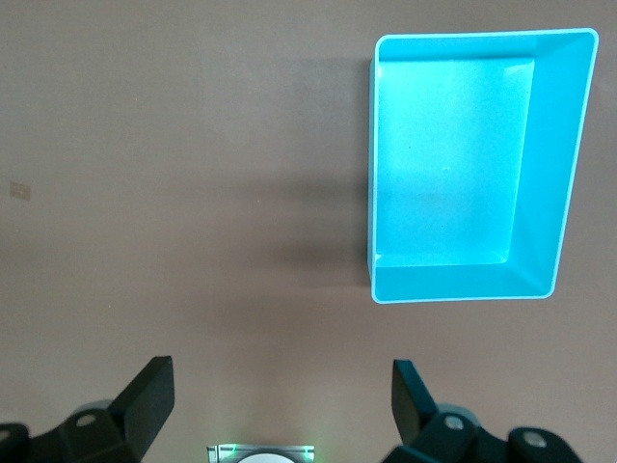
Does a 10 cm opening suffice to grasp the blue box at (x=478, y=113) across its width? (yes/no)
No

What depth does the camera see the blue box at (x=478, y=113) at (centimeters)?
51.3 cm from the camera.

